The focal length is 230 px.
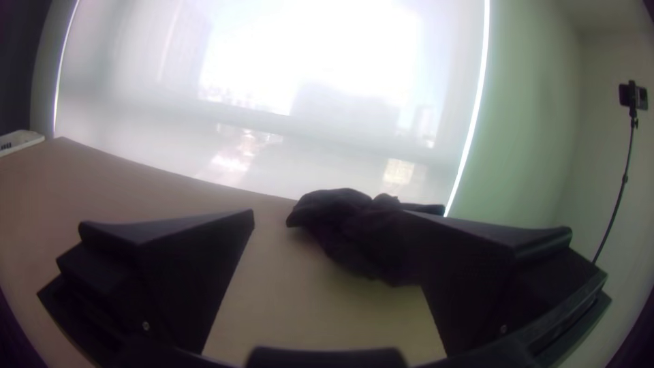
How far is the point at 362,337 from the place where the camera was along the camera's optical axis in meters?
0.209

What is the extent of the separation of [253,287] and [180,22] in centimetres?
76.7

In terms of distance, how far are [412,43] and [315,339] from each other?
0.762 m

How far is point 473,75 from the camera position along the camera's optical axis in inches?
26.69

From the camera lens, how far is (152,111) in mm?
594

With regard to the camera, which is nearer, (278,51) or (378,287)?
(378,287)

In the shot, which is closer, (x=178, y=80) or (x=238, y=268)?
(x=238, y=268)

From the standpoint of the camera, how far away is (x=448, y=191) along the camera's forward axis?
0.750 m

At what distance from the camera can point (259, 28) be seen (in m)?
0.589

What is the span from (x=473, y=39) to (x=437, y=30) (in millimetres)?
165

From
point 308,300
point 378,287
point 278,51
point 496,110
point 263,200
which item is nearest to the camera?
point 308,300

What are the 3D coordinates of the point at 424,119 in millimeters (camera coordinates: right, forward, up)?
(304, 690, 116)

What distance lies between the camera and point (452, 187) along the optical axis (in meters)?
0.750

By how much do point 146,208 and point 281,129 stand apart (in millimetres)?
417

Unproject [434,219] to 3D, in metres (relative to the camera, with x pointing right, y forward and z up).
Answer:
(0.040, 0.079, -0.024)

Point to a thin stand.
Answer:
[625, 178]

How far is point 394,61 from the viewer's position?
25.46 inches

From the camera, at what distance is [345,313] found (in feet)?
0.811

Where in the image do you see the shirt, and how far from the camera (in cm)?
[360,232], 31.8 cm
